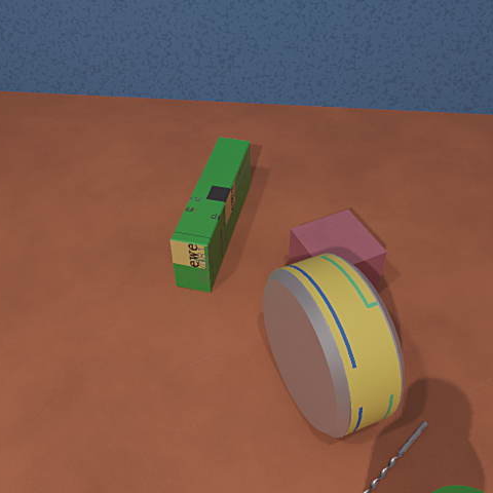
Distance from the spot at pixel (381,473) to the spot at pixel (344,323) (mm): 89 mm
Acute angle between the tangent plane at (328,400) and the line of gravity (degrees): 0 deg
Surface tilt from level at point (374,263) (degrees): 90 deg
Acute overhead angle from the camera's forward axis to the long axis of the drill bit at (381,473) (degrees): 44 deg
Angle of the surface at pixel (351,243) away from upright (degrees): 90 deg
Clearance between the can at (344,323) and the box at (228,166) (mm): 47 mm
